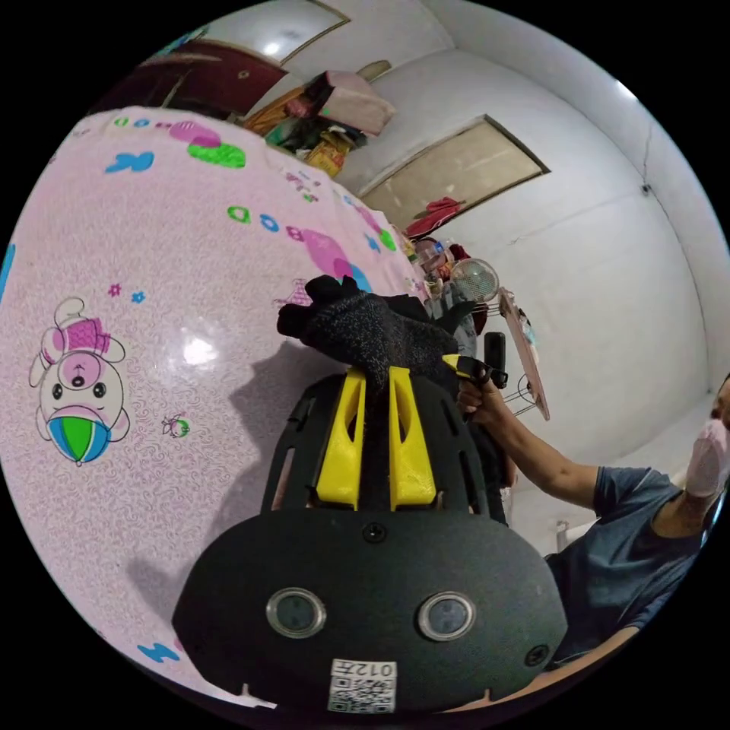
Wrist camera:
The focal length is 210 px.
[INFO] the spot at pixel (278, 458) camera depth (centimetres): 7.2
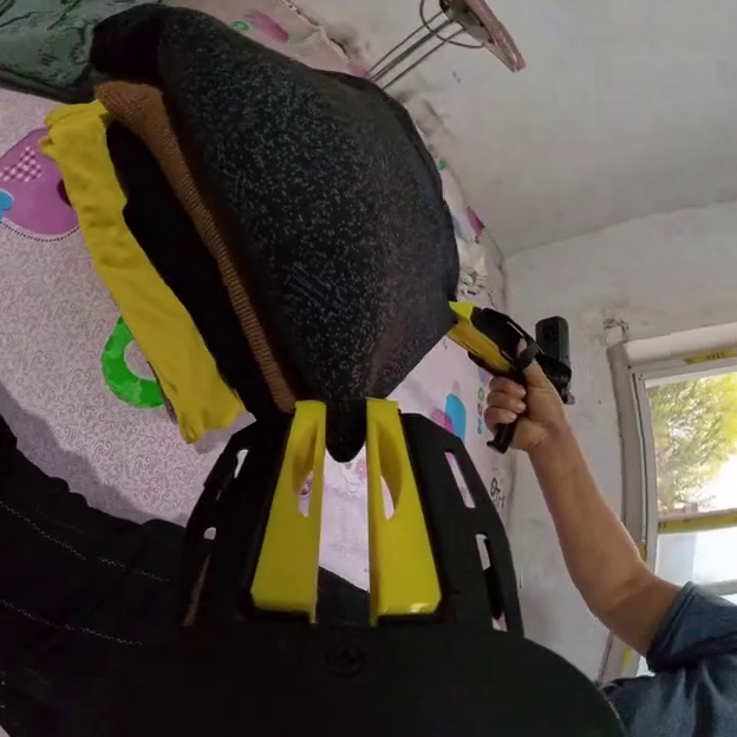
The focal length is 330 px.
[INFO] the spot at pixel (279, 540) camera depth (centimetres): 6.8
